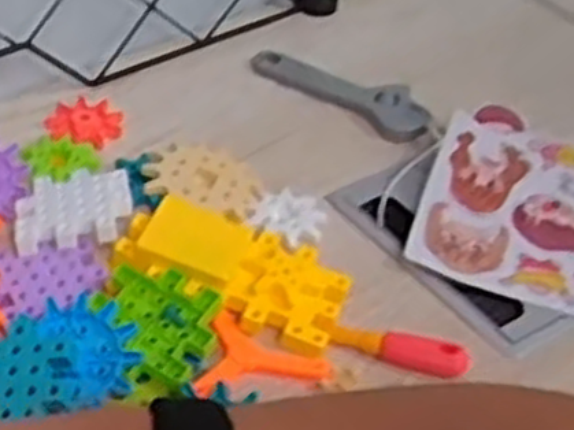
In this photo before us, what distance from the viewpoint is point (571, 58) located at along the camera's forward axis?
2.756 ft

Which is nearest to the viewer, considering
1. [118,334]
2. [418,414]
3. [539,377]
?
[418,414]

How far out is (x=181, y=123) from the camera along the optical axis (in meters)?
0.70

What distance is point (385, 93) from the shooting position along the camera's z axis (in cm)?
71.5

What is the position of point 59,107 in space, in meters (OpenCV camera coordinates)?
(-0.156, -0.075, 0.689)

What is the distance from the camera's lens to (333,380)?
1.776ft

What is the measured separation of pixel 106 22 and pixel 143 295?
0.812 feet

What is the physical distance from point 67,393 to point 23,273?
10.1 centimetres

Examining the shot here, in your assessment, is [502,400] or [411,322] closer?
[502,400]

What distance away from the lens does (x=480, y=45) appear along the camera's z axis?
0.87 metres

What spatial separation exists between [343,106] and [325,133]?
0.112 ft

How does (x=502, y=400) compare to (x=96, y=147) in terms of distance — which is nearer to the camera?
(x=502, y=400)

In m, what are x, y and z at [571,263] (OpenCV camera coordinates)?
(0.166, 0.030, 0.640)

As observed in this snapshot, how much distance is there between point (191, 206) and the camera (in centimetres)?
62.0

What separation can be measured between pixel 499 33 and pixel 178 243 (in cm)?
40.2

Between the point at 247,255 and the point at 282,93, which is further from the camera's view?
the point at 282,93

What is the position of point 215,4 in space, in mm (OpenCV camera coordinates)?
(-53, -155, 760)

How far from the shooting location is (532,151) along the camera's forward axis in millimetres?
685

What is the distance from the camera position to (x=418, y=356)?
1.829 ft

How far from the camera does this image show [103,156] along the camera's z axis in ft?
2.18

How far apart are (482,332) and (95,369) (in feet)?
0.73

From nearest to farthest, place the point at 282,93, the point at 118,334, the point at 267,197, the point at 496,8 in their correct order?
the point at 118,334
the point at 267,197
the point at 282,93
the point at 496,8

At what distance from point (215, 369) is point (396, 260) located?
0.471ft
